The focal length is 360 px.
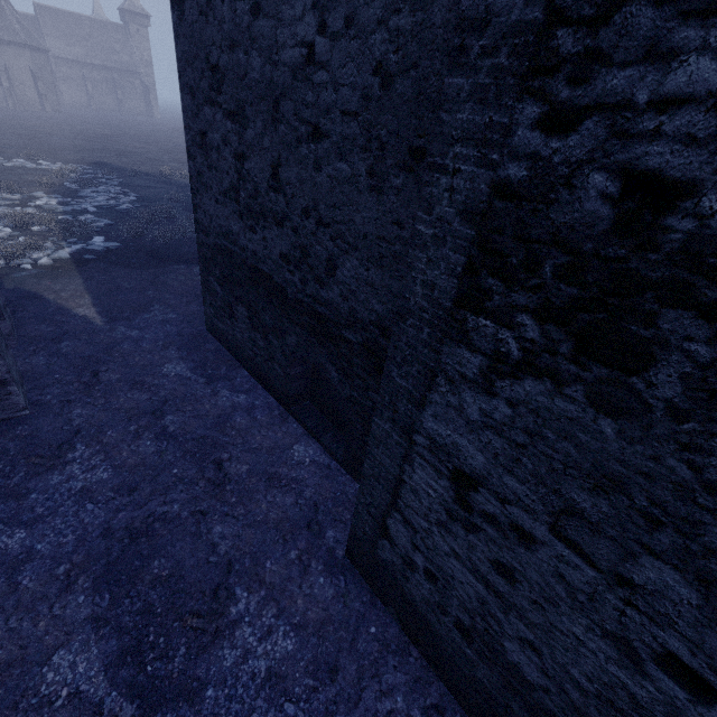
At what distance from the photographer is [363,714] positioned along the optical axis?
3.29 m

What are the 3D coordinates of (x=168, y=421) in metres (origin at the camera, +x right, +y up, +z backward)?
(-3.12, -1.04, -5.89)

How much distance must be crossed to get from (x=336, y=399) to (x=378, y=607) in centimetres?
284

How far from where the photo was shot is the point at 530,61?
5.24 feet

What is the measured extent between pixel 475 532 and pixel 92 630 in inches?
152

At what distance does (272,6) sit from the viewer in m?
3.70

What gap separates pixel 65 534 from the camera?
13.9 ft

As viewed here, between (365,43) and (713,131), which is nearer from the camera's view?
(713,131)

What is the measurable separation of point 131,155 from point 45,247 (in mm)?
23691

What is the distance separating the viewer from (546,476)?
209 centimetres

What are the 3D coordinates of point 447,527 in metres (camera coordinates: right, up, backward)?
(0.71, -1.35, -2.87)

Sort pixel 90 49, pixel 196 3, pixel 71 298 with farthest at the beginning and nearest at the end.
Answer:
1. pixel 90 49
2. pixel 71 298
3. pixel 196 3

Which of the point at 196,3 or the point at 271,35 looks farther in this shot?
the point at 196,3

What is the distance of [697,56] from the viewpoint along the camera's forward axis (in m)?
1.23

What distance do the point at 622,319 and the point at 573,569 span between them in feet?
4.97

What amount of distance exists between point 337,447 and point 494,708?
3446 mm

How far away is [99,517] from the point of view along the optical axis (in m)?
4.45

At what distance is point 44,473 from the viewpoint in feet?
15.9

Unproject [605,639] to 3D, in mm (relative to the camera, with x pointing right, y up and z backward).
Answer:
(1432, -1627, -2078)

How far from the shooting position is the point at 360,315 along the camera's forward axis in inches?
163

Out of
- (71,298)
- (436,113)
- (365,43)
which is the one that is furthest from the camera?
(71,298)

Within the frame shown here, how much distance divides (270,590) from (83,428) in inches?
154

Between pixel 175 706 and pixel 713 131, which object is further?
pixel 175 706
